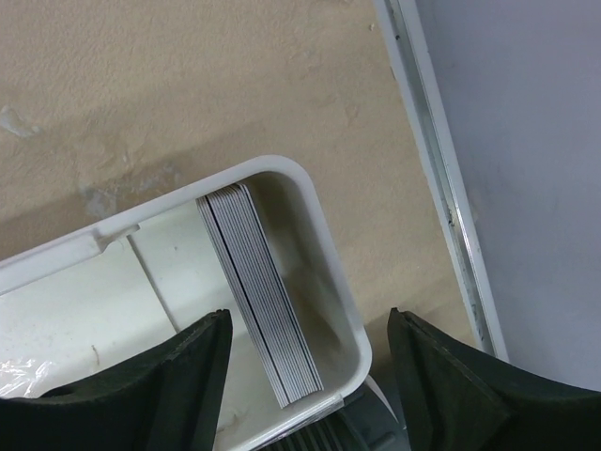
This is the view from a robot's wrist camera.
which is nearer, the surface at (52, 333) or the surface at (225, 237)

The surface at (225, 237)

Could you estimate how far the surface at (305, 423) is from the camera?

About 157 mm

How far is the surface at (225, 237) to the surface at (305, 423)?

About 80 mm

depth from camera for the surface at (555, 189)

About 217 mm

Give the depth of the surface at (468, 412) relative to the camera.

About 73 mm

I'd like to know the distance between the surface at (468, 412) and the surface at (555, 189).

About 188 mm

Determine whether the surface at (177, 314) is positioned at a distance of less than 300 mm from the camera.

Yes

